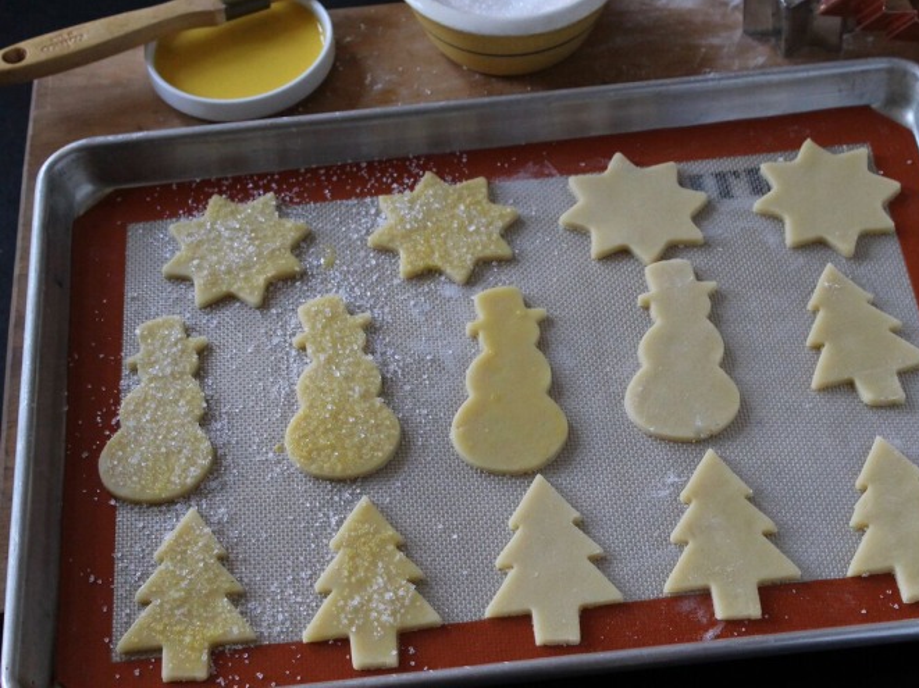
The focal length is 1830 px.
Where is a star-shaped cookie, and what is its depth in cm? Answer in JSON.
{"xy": [444, 227], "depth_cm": 89.3}
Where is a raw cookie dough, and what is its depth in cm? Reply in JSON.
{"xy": [508, 391], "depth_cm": 84.2}
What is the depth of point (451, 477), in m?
0.82
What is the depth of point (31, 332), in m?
0.84
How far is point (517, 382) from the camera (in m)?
0.84
